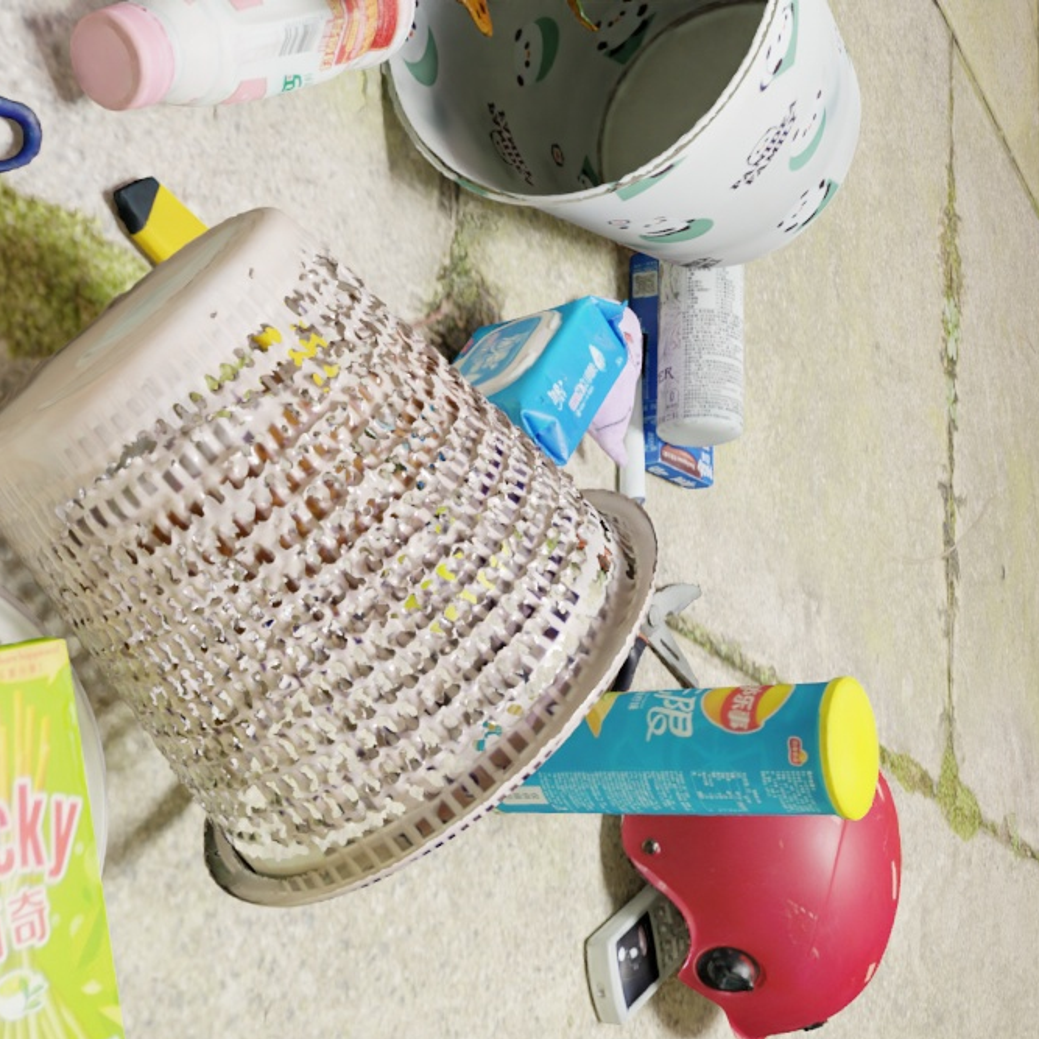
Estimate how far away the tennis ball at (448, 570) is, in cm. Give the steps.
Edges: (454, 519), (399, 611)
Physical size across the line of sight ≈ 5.6 cm
Size in the image = √((454 − 399)² + (611 − 519)²) = 107 px
Focal length ≈ 1430 px
Depth = focal length × physical size ÷ size in the image = 1430 × 5.6 ÷ 107 = 74.8 cm
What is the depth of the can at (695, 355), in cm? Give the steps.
Edges: (703, 267), (698, 446)
Physical size across the line of sight ≈ 12.2 cm
Size in the image = √((703 − 698)² + (446 − 267)²) = 179 px
Depth = focal length × physical size ÷ size in the image = 1430 × 12.2 ÷ 179 = 97.5 cm
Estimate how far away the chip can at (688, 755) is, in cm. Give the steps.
Edges: (503, 799), (870, 806)
Physical size across the line of sight ≈ 19.8 cm
Size in the image = √((870 − 503)² + (806 − 799)²) = 367 px
Depth = focal length × physical size ÷ size in the image = 1430 × 19.8 ÷ 367 = 77.1 cm
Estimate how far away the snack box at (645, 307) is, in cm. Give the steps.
Edges: (657, 260), (681, 487)
Physical size across the line of sight ≈ 16.5 cm
Size in the image = √((681 − 657)² + (487 − 260)²) = 228 px
Depth = focal length × physical size ÷ size in the image = 1430 × 16.5 ÷ 228 = 103.5 cm
